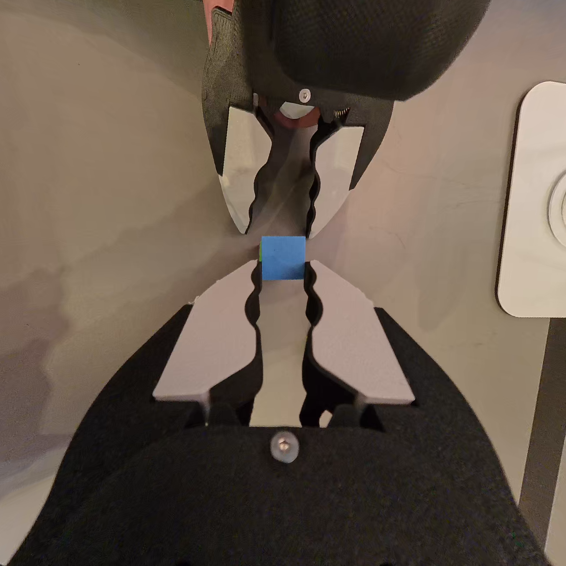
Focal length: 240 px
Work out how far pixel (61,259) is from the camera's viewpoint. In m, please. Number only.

0.191

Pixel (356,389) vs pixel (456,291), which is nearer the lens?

pixel (356,389)

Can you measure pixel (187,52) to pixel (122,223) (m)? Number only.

0.146

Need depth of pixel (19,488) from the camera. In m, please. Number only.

0.203

